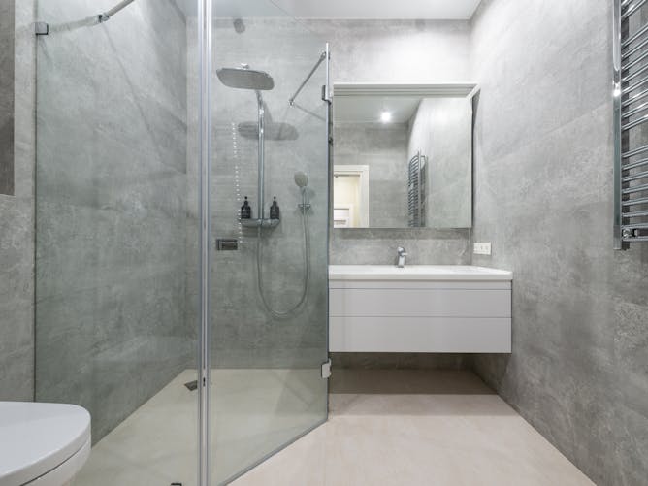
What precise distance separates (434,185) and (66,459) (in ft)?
6.86

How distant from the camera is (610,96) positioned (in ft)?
3.40

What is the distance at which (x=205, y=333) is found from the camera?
1074mm

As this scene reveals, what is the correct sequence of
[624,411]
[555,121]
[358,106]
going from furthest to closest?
1. [358,106]
2. [555,121]
3. [624,411]

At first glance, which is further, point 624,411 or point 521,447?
point 521,447

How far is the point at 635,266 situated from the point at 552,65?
0.96 metres

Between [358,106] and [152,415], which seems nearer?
[152,415]

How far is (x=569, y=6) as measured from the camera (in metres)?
1.22

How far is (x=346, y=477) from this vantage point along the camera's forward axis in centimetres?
117

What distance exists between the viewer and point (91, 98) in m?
1.11

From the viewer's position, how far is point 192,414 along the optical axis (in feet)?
3.48

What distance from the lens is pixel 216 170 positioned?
3.65ft

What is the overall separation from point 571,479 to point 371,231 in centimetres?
155

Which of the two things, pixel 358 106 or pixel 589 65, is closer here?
pixel 589 65

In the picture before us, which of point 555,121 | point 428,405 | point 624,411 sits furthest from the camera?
point 428,405

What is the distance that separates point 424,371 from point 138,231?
6.52ft

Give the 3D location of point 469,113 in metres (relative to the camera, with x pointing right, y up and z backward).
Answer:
(1.02, 0.90, -2.02)

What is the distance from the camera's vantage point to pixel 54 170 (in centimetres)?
108

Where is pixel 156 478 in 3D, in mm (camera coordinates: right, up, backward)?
(-573, -809, -1035)

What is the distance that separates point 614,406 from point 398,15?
95.8 inches

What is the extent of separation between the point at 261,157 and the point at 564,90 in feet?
4.39

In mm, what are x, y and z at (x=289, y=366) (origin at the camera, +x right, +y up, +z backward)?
(-159, -577, -1394)

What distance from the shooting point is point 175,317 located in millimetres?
1077
